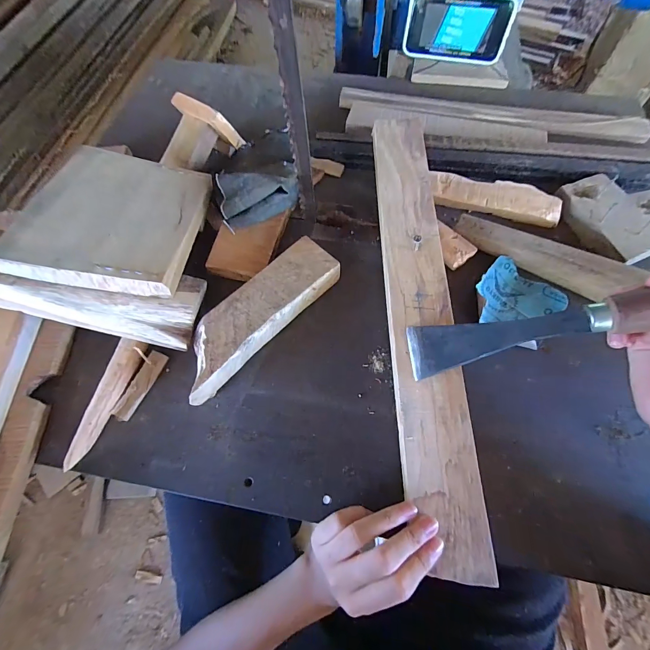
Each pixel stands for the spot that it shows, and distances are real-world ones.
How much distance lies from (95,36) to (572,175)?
1699 mm

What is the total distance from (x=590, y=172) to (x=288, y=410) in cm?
47.1

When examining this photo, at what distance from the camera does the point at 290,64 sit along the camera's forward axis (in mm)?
242

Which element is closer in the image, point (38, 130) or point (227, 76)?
point (227, 76)

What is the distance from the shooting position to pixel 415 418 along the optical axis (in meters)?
0.276

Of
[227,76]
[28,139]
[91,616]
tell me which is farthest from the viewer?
[28,139]

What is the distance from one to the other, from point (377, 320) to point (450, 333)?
0.278 feet

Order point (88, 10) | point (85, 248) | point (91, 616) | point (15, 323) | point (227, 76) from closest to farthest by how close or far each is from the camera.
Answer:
point (85, 248), point (15, 323), point (227, 76), point (91, 616), point (88, 10)

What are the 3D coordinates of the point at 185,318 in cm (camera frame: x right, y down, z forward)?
(-13.5, -0.6, 31.2)

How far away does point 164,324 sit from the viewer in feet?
1.013

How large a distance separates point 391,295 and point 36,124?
1456 mm

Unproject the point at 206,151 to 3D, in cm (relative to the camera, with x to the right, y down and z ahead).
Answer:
(-15.0, -22.1, 41.0)

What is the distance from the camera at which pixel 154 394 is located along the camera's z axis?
31.7cm

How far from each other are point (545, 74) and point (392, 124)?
205.9 cm

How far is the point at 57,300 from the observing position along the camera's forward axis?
29.2 cm

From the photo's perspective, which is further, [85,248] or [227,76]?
[227,76]

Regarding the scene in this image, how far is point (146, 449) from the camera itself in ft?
0.965

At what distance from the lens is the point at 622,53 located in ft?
2.632

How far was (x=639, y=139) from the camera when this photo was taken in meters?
0.450

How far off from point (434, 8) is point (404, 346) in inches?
21.66

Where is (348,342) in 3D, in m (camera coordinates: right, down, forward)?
(0.025, 0.018, 0.338)

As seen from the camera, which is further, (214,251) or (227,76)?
(227,76)

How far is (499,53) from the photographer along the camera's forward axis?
0.517 meters
